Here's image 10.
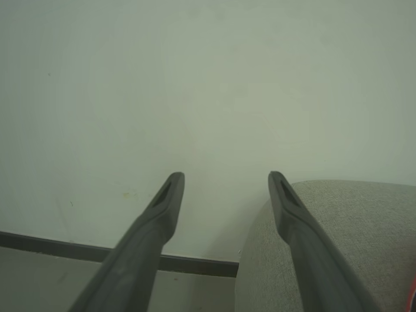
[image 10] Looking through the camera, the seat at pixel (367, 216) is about 207 mm away.
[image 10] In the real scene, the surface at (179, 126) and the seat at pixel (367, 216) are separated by 291 mm, point to point.
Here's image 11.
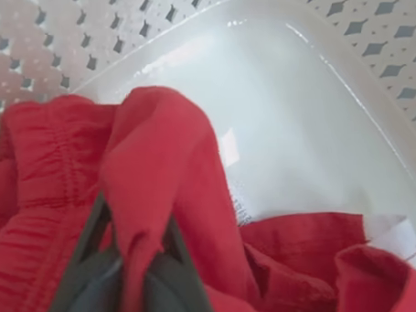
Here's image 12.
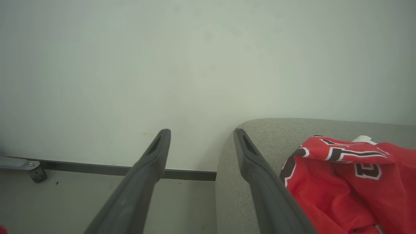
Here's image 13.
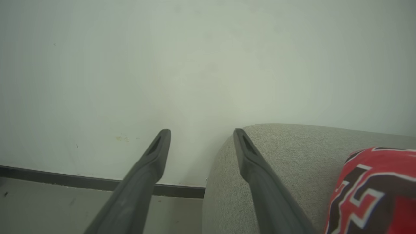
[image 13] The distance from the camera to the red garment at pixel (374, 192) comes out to 88 mm.
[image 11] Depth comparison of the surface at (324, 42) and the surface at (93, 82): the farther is the surface at (324, 42).
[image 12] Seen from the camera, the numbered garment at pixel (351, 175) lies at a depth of 152 mm.
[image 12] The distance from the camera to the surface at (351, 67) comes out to 366 mm.
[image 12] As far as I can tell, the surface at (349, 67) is 368 mm from the camera.
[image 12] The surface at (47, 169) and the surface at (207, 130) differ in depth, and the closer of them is the surface at (207, 130).
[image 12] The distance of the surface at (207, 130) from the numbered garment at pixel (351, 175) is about 377 mm.
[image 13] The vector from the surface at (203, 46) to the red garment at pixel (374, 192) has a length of 303 mm.
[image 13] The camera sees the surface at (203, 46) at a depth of 301 mm.
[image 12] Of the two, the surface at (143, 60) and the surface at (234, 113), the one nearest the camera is the surface at (143, 60).
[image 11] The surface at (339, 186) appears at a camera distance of 200 mm.
